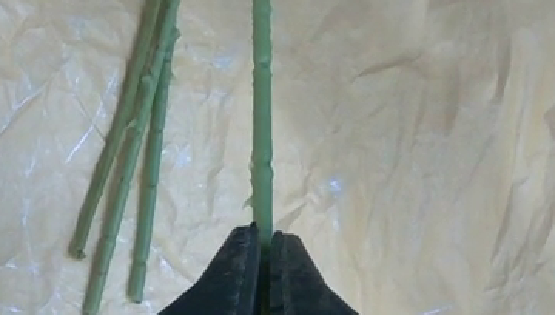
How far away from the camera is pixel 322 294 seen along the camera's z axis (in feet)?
0.341

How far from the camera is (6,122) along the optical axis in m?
0.233

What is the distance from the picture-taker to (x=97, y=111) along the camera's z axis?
0.252 metres

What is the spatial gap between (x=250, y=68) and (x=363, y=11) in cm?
7.5

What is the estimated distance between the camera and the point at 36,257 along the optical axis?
23.8cm

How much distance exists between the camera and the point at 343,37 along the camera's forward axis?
32.2 centimetres

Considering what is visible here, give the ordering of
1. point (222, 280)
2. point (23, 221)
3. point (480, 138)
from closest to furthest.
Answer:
point (222, 280) < point (23, 221) < point (480, 138)

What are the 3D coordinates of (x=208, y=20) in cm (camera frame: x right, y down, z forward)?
(-2.9, -5.8, 28.2)

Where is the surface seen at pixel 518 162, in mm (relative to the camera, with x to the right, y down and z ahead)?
(130, 3, 361)

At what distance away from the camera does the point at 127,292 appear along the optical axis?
0.840ft

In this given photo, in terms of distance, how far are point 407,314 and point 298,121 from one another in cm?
11.2

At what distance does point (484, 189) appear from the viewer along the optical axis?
0.351 metres

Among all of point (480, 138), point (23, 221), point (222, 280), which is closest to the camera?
point (222, 280)

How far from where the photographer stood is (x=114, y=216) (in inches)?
9.92

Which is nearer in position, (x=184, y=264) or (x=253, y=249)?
(x=253, y=249)

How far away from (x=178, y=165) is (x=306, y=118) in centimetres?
6.7

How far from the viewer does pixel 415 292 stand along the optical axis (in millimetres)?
331

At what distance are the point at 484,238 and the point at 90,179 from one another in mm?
209

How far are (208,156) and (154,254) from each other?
4.6 cm

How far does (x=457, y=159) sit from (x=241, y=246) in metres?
0.236

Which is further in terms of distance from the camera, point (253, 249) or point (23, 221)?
point (23, 221)

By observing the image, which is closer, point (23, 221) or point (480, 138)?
point (23, 221)

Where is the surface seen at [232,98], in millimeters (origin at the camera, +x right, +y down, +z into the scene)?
(-20, -25, 286)
